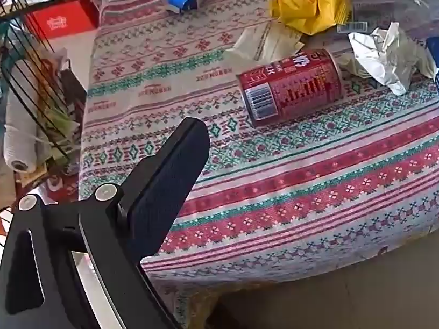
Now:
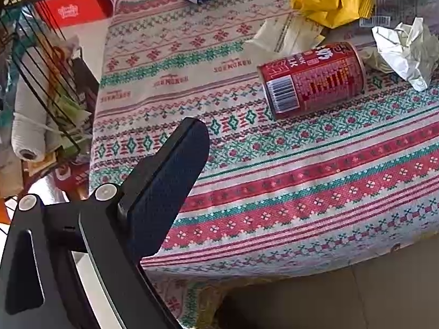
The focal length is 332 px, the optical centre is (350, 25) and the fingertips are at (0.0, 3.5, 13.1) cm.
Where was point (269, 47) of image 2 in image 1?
[249, 55]
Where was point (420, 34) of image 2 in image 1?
[397, 39]
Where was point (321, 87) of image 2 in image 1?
[298, 94]
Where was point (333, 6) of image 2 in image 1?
[311, 13]
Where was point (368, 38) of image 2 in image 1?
[346, 45]
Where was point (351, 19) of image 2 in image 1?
[328, 26]
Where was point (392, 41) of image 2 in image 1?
[368, 47]
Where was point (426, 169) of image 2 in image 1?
[406, 173]
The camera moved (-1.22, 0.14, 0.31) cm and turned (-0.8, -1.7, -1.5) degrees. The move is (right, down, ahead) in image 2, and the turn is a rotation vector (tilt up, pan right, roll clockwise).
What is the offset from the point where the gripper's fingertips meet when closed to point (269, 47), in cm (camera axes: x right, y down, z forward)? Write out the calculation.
Same point in image 1: (249, 55)
Lens distortion: too large to triangulate
Estimated depth ≈ 31.7 cm
Right of the camera ≈ -7.9 cm
Down from the camera ≈ 2.1 cm
From the fingertips = (right, down, depth) - fingertips = (-7.9, 2.1, 31.7) - (0.0, 3.5, 13.1) = (-7.9, -1.4, 18.6) cm
Is that point where the fingertips would close? no
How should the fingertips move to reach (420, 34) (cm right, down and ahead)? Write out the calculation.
Same point in image 1: (397, 39)
Lens distortion: too large to triangulate
Estimated depth ≈ 27.6 cm
Right of the camera ≈ 6.0 cm
Down from the camera ≈ 0.8 cm
From the fingertips = (right, down, depth) - fingertips = (6.0, 0.8, 27.6) - (0.0, 3.5, 13.1) = (6.0, -2.7, 14.5) cm
Is that point where the fingertips would close? no
